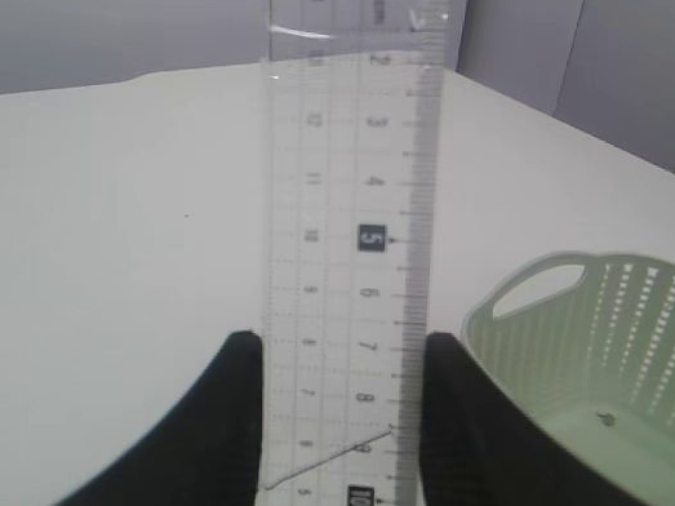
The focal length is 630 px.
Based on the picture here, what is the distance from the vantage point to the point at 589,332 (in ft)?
1.158

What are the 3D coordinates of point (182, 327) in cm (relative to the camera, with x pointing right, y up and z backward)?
(-9.7, -4.6, -40.0)

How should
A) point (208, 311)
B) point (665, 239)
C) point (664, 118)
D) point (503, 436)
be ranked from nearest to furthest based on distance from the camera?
point (503, 436)
point (208, 311)
point (665, 239)
point (664, 118)

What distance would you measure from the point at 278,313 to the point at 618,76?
946 millimetres

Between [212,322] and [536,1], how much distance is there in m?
0.869

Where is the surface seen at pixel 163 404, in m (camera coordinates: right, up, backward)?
(-0.094, -0.081, -0.347)

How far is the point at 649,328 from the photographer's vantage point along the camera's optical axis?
0.347 metres

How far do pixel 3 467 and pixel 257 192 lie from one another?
0.989 feet

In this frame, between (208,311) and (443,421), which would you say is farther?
(208,311)

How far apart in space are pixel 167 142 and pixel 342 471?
21.63 inches

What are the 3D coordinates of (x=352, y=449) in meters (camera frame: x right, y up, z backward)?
(0.003, -0.036, -0.119)

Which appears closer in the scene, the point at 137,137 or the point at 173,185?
the point at 173,185

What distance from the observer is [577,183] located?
24.36 inches

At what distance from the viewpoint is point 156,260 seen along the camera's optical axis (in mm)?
457

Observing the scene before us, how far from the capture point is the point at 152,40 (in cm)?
89.4

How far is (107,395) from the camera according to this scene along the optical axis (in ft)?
1.148

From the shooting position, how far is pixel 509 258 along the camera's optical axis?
0.497 m

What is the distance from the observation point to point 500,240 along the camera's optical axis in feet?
1.698

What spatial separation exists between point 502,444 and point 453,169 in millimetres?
560

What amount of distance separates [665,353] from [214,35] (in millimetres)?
783

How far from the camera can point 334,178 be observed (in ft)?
0.352

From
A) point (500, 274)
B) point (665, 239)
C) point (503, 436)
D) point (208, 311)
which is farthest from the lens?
point (665, 239)

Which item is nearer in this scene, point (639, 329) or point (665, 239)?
point (639, 329)
